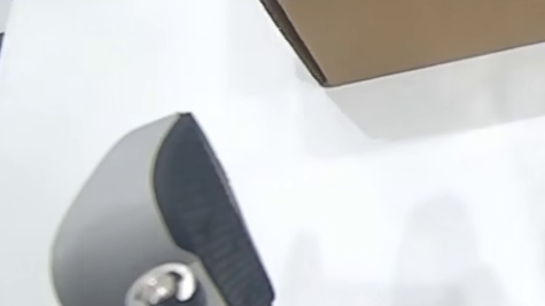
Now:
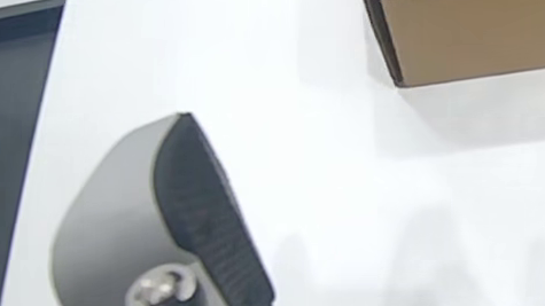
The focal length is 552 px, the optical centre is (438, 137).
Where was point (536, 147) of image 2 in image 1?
[466, 139]
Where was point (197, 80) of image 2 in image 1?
[132, 97]
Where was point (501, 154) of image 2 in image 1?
[431, 148]
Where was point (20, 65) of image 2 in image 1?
out of view
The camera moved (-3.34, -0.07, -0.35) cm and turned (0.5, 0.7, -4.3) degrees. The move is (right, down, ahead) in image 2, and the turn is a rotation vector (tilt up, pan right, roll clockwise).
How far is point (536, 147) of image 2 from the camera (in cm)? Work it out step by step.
In image 1: (466, 139)
Lens distortion: small
With the camera's turn undone = (466, 139) rotated by (-0.5, -0.7, 4.3) degrees = (459, 146)
Parallax in x = 459 - 536 = -77 px
Pixels from centre = 459 - 438 = 21 px
Depth = (focal length * move right - pixels from centre * move ahead) / parallax = (552 * (-3.34) - 21 * (-0.35)) / (-77) = (-1843.68 - (-7.35)) / (-77) = -1836.33 / (-77) = 23.8 cm
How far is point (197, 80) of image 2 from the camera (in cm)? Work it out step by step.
In image 1: (132, 97)
Lens distortion: too large to triangulate
Estimated depth: about 26.5 cm
